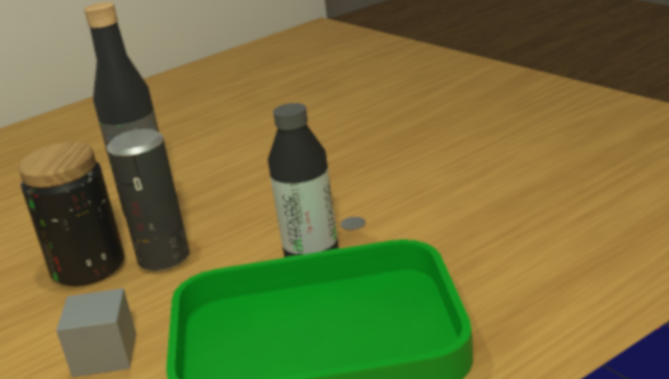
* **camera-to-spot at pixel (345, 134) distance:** 1.090 m
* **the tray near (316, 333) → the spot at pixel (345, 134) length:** 0.414 m
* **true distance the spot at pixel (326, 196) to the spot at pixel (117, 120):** 0.247 m
